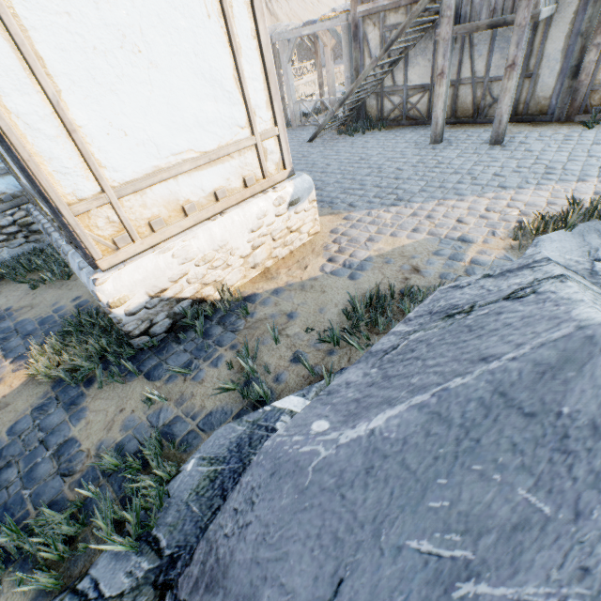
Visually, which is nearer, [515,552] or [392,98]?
[515,552]

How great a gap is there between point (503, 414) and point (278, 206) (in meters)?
3.88

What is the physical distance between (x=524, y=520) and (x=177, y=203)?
155 inches

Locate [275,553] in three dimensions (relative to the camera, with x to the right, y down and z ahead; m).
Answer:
(-0.11, 1.16, 1.37)

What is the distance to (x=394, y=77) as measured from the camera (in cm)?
909

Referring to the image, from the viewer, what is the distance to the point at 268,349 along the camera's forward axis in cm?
336

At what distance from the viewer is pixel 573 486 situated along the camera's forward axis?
991 millimetres

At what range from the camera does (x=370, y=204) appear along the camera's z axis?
18.8ft

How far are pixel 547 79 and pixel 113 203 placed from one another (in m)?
9.76

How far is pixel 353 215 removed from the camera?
550 centimetres

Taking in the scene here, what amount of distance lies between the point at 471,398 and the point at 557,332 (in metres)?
0.40

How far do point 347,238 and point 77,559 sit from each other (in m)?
4.61

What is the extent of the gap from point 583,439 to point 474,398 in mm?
327

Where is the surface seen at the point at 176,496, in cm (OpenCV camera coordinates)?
(-89, 140, 215)

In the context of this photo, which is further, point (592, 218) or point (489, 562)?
point (592, 218)

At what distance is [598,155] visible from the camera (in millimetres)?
5637

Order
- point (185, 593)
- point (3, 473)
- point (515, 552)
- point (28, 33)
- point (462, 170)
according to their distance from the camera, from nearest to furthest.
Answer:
point (515, 552)
point (185, 593)
point (28, 33)
point (3, 473)
point (462, 170)

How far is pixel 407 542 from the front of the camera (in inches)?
45.6

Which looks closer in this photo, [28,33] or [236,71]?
[28,33]

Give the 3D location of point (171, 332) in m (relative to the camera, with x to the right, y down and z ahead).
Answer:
(-1.66, 0.42, 3.87)

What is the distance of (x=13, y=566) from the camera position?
7.15 ft

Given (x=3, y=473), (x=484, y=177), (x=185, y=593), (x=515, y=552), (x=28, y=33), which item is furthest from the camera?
(x=484, y=177)

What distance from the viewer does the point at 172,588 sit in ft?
5.25
